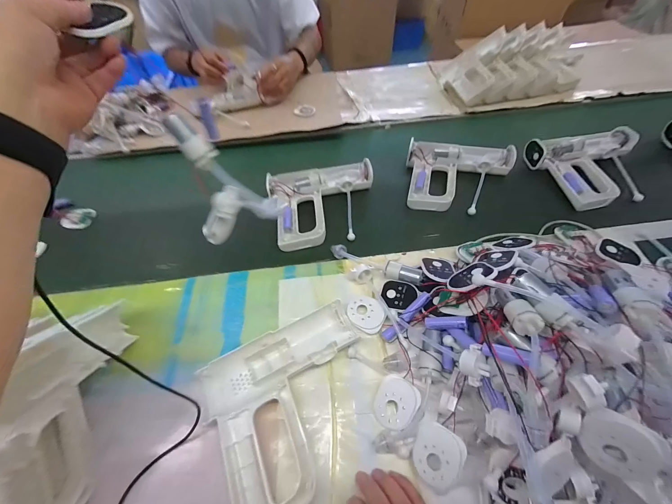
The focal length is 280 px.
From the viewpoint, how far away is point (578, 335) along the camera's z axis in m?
0.274

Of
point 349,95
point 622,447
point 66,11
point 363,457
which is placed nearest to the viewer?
point 66,11

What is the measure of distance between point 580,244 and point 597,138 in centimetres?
32.2

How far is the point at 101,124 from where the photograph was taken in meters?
0.701

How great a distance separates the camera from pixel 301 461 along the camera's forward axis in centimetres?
29.9

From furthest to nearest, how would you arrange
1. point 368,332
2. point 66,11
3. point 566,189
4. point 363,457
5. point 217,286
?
point 566,189, point 217,286, point 368,332, point 363,457, point 66,11

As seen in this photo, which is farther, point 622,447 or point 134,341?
point 134,341

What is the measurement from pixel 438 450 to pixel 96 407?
15.27 inches

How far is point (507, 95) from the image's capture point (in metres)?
0.753

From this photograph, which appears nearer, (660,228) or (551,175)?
(660,228)

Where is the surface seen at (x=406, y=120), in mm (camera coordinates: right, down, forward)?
(185, -343, 736)

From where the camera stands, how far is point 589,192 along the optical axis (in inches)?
20.53

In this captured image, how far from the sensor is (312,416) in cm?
34.4

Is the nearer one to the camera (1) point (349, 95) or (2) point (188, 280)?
(2) point (188, 280)

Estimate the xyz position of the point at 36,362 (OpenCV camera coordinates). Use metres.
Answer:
(-0.297, 0.110, 0.280)

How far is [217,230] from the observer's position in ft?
1.284

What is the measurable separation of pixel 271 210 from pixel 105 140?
68.8 cm

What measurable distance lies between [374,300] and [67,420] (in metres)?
0.372

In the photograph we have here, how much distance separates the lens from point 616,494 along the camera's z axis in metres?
0.257

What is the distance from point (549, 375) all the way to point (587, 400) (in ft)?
0.118

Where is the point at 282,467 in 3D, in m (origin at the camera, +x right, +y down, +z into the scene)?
(-0.060, 0.241, 0.316)

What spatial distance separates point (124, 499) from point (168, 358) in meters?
0.147

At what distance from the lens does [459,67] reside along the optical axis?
0.804 meters
